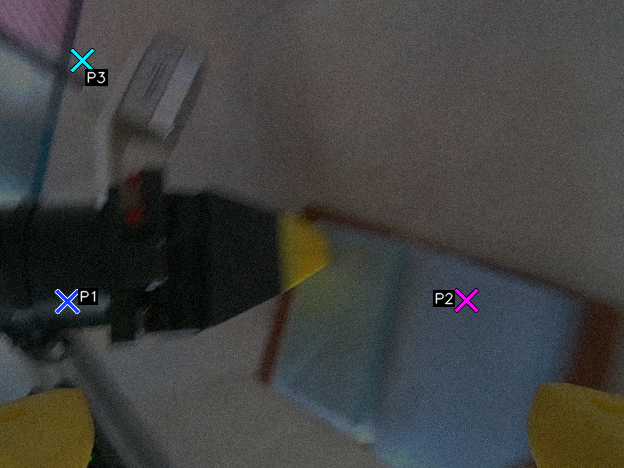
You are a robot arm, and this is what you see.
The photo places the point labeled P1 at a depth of 7.4 inches.
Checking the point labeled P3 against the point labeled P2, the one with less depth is the point labeled P2.
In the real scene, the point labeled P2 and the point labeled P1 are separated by 6.2 inches, point to point.
